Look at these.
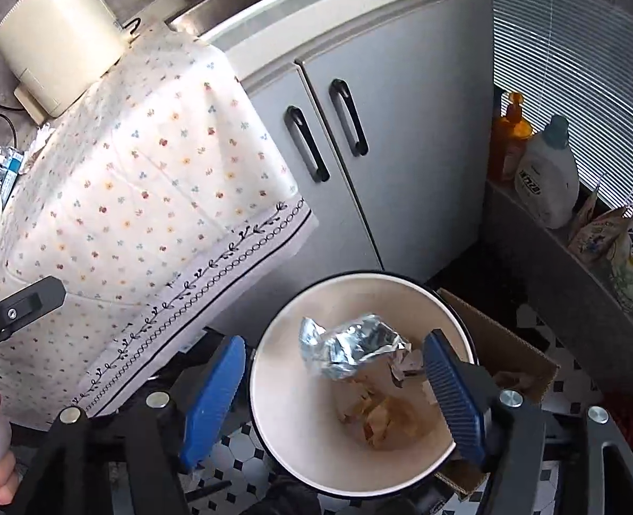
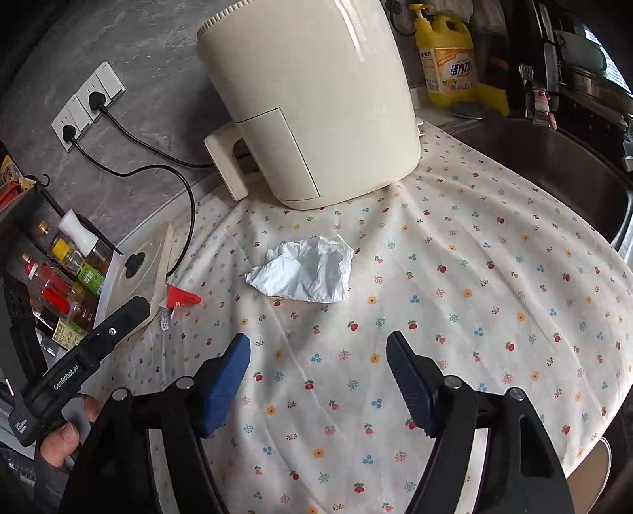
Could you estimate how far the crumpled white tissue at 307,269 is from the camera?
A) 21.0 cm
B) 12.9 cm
A)
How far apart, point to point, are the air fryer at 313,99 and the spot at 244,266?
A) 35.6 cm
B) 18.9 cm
B)
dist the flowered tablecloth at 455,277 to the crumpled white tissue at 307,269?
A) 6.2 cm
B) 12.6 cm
B)
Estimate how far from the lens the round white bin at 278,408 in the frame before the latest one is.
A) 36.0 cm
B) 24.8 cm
A)
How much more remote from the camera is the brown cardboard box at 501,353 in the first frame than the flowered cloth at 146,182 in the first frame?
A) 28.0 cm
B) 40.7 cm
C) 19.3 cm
A)
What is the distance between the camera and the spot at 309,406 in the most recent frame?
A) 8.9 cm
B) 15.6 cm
B)
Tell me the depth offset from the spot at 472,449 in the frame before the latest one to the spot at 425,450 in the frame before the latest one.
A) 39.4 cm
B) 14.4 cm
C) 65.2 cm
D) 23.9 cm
D)
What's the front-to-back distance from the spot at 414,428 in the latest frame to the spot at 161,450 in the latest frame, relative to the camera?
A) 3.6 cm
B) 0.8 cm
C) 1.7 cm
A)
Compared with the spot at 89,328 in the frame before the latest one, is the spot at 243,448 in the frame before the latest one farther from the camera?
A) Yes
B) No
A)
